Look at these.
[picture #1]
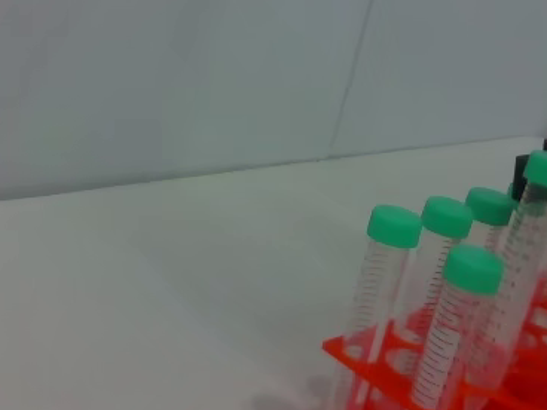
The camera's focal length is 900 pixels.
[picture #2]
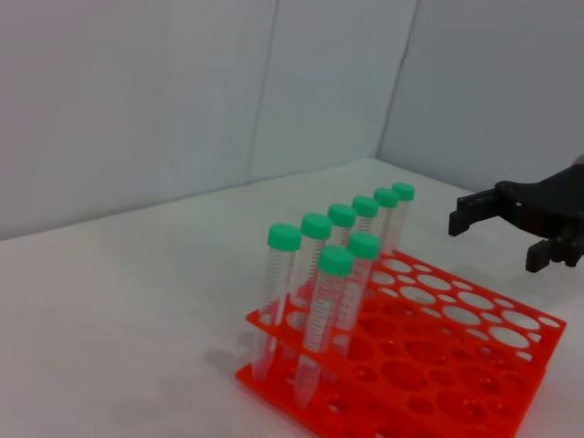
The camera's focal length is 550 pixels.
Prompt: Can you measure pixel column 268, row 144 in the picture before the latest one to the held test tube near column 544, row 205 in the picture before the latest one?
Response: Estimated: 36.6 centimetres.

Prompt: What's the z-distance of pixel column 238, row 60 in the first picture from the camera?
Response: Its depth is about 67.4 centimetres.

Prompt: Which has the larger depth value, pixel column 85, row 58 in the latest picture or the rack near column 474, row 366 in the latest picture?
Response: Pixel column 85, row 58 in the latest picture is further.

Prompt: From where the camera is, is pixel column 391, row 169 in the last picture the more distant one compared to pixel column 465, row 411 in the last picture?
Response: yes

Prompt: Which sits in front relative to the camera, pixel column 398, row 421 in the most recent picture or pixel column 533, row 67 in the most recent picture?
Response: Pixel column 398, row 421 in the most recent picture is closest.

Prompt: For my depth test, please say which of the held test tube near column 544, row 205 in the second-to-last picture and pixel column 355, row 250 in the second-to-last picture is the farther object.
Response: Pixel column 355, row 250 in the second-to-last picture lies farther out.

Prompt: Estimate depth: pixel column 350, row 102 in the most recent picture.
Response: I'd say 91.1 centimetres.

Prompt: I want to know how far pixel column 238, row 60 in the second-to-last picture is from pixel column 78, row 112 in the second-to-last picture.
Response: roughly 14.0 centimetres

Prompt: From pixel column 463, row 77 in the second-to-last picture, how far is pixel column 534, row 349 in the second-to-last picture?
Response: Best guess: 49.2 centimetres.

